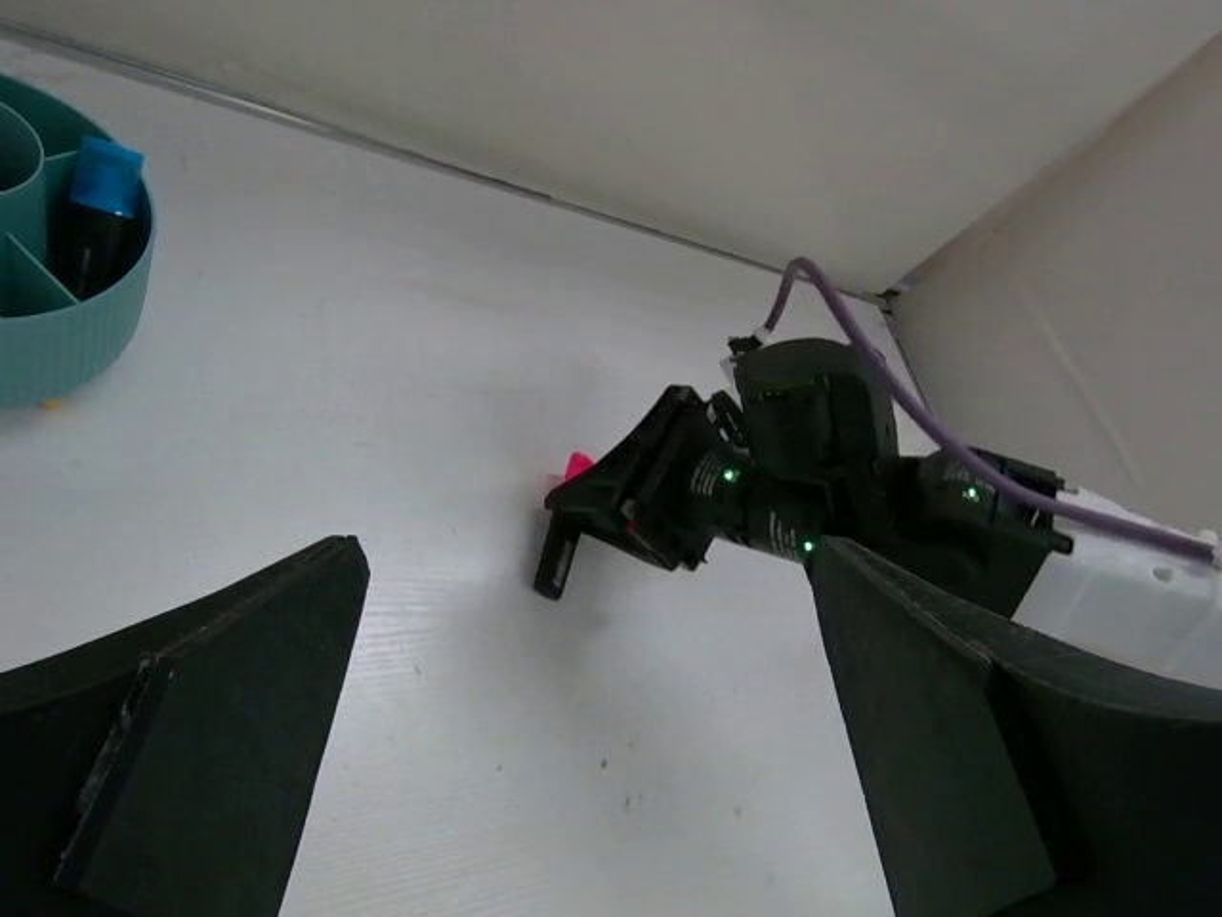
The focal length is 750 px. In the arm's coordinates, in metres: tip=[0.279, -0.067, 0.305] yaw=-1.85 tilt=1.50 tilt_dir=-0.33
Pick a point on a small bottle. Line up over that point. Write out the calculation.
Small bottle: at (100, 220)
Where the gripper would land: (278, 800)
Error right in the image ≈ -0.156 m
Error up in the image ≈ 0.232 m
Image right, in the arm's axes = (cos(yaw), sin(yaw)) = (cos(-1.85), sin(-1.85)) = (-0.276, -0.961)
Image up, in the arm's axes = (-sin(yaw), cos(yaw)) = (0.961, -0.276)
Move = error right * image right + error up * image up = -0.156 * (-0.276, -0.961) + 0.232 * (0.961, -0.276) = (0.266, 0.086) m
Target = tip + move = (0.279, -0.067) + (0.266, 0.086) = (0.545, 0.019) m
Length of the move = sqrt(0.266^2 + 0.086^2) = 0.280 m
Already lined up (within 0.02 m)? 0.280 >= 0.02, so no
